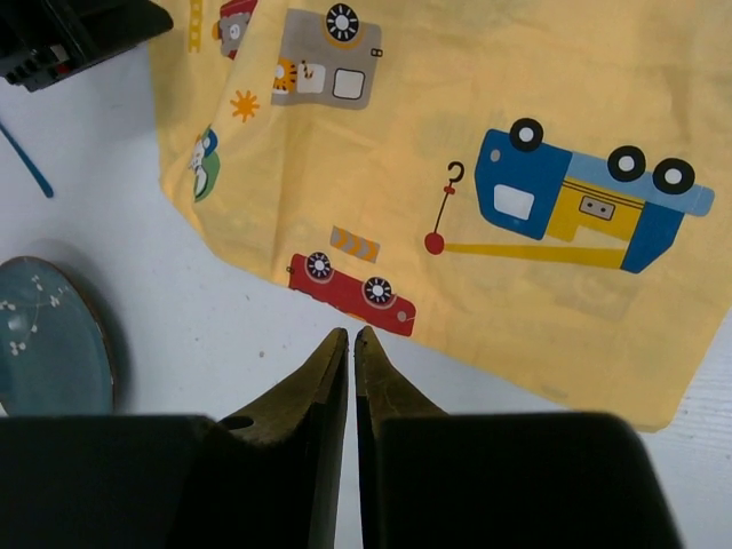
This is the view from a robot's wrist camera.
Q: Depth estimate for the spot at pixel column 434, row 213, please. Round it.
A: Roughly 29 cm
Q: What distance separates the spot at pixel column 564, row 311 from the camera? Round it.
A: Roughly 26 cm
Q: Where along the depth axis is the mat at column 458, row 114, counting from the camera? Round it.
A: Roughly 27 cm
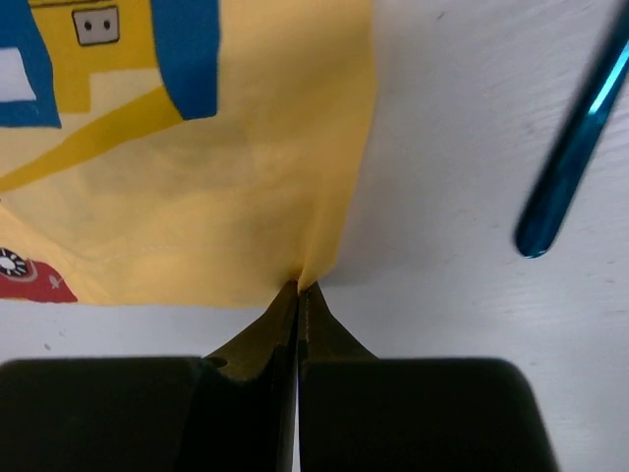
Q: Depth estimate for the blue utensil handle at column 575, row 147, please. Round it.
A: Roughly 10 cm
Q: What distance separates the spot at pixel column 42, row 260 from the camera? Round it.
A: Roughly 17 cm
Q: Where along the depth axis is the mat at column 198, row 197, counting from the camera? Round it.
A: Roughly 14 cm
